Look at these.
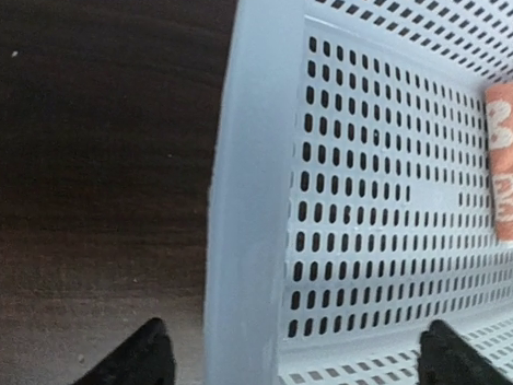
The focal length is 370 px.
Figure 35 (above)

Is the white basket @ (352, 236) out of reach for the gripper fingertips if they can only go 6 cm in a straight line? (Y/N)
Y
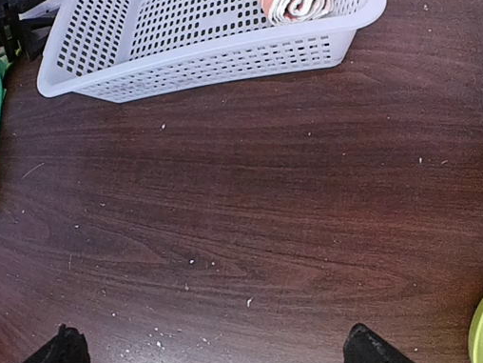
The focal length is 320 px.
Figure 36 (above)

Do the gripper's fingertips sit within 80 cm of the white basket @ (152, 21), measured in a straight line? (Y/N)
Y
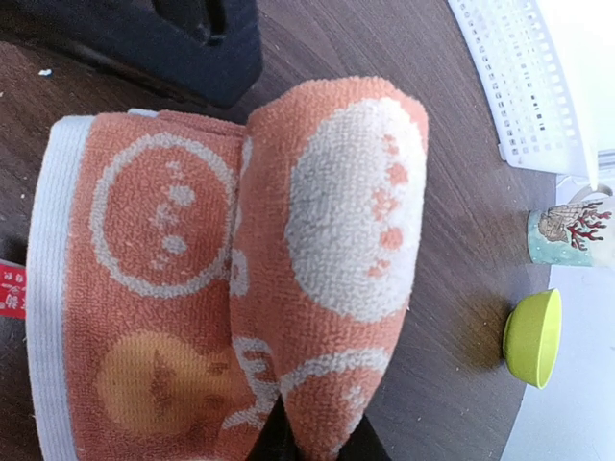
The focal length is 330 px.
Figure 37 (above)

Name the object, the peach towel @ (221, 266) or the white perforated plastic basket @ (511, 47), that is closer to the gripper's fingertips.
the peach towel
